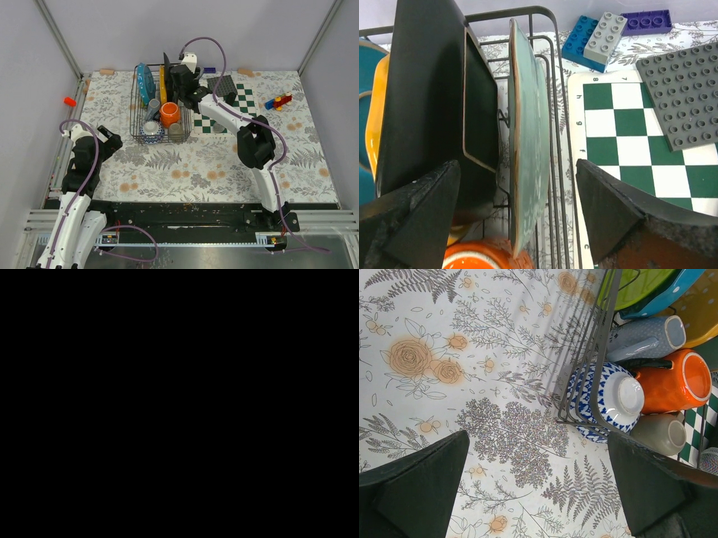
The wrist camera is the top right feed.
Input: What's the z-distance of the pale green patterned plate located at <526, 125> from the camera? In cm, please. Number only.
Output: 15.1
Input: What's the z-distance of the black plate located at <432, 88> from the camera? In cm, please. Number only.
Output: 15.6
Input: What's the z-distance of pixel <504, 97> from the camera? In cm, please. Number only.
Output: 36.3
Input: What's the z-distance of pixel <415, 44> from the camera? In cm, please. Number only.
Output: 14.8
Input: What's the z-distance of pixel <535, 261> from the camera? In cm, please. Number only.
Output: 29.6
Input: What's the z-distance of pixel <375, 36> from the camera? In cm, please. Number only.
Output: 40.5
